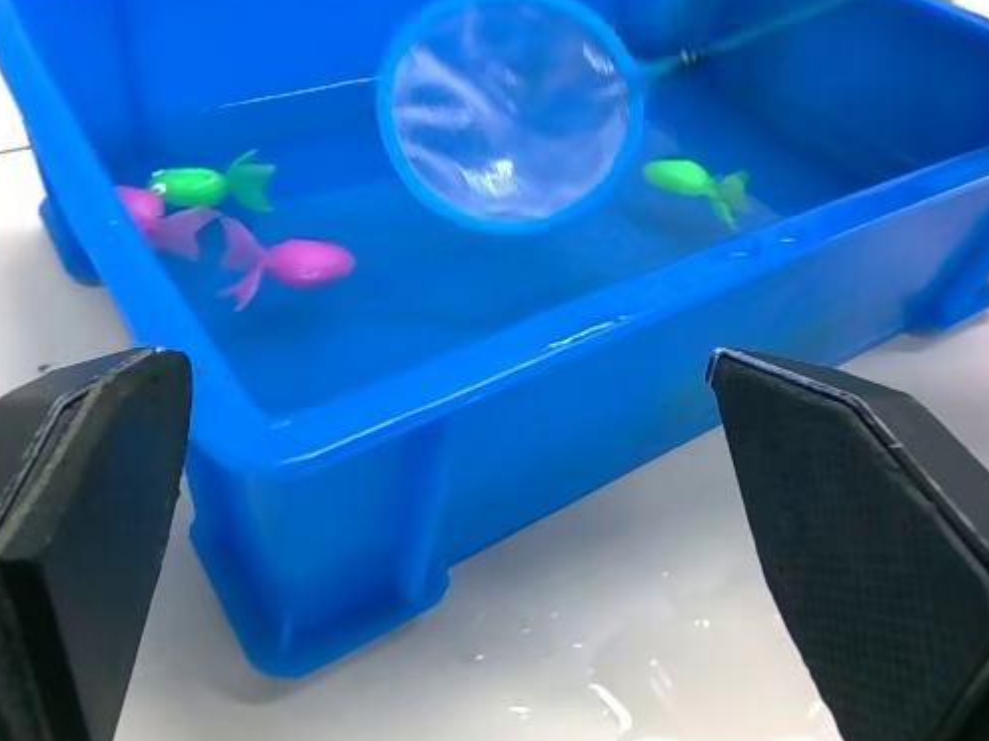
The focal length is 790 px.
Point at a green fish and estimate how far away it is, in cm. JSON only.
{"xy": [212, 184], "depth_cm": 24.3}
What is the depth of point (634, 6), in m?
0.334
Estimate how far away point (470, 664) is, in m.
0.180
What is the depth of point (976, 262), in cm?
24.5
